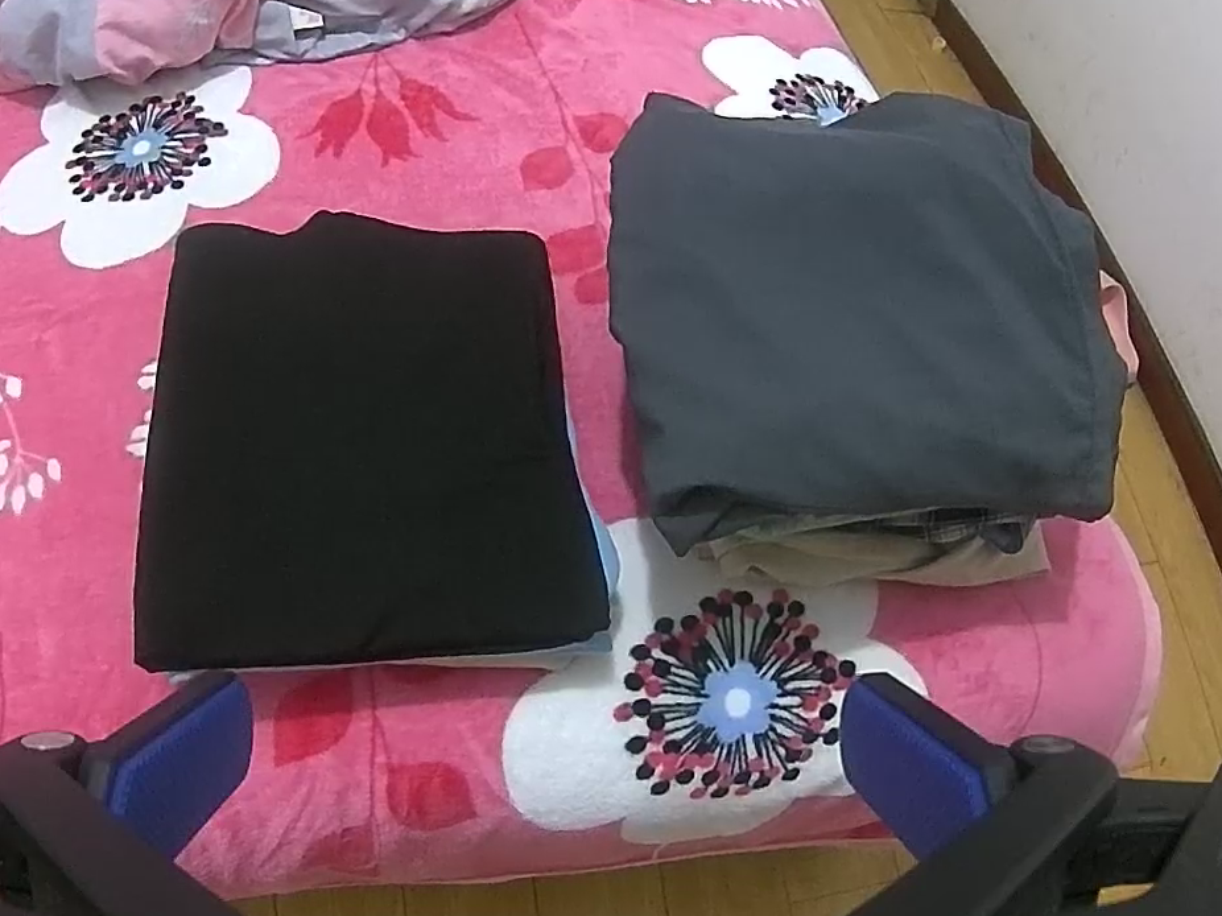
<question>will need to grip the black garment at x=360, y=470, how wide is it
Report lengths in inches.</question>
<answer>roughly 8.9 in</answer>
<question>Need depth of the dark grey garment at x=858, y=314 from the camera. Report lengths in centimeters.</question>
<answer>roughly 45.9 cm</answer>
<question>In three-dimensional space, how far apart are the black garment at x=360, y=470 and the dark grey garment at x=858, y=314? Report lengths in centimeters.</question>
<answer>roughly 26.2 cm</answer>
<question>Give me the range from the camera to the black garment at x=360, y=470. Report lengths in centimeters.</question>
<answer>roughly 50.7 cm</answer>
